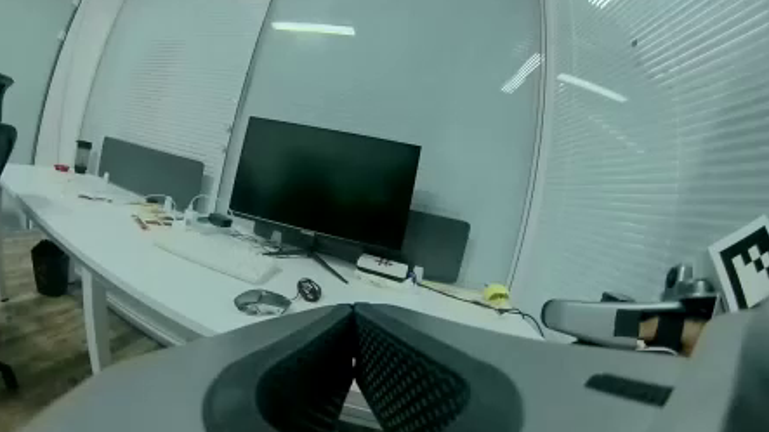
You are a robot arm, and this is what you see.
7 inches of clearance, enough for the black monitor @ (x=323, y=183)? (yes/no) no
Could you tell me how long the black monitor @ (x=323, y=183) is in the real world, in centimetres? 60.5 centimetres
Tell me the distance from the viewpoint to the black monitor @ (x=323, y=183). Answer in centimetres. 85.7 centimetres
